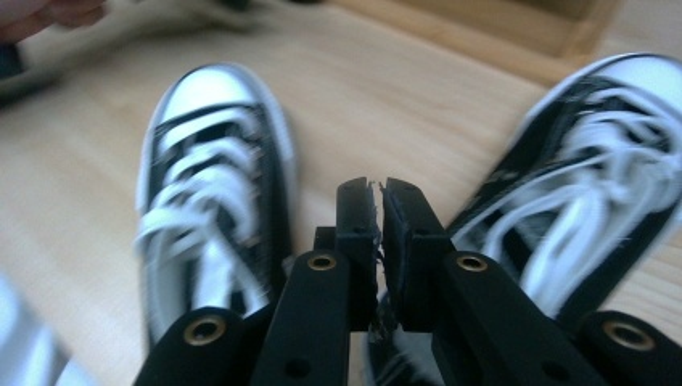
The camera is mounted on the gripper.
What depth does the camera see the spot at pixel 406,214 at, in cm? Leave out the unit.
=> 8.5
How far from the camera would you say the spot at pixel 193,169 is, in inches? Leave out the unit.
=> 6.5
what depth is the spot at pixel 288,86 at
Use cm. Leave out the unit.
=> 27.0
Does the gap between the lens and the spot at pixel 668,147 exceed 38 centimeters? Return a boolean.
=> false
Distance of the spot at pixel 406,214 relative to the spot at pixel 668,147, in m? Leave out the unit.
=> 0.153
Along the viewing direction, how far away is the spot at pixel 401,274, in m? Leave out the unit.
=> 0.080
